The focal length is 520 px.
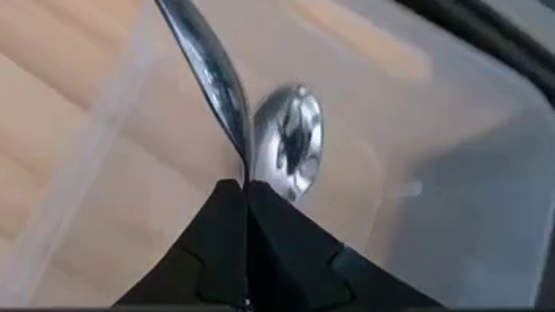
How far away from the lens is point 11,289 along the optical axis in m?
0.181

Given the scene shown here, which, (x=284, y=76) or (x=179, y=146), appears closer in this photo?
(x=179, y=146)

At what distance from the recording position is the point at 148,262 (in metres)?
0.201

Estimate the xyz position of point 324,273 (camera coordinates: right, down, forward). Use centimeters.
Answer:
(0.6, 1.5, 7.0)

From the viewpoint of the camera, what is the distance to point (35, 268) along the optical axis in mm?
185

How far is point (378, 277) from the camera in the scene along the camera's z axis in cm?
7.0

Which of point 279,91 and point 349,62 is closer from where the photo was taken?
point 279,91

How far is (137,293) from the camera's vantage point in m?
0.062

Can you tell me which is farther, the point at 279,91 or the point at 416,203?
the point at 416,203

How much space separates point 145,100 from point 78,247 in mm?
65

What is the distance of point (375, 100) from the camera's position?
0.833ft

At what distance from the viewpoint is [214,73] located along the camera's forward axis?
107 millimetres

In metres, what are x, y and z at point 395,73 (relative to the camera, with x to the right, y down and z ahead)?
(0.057, -0.041, 0.262)

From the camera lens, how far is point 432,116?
0.859 ft

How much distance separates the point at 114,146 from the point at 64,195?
2.8cm

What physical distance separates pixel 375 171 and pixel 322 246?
172 millimetres

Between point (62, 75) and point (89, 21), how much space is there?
0.089 ft

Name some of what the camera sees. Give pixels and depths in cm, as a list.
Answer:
- silver spoon [203,46]: 10.8 cm
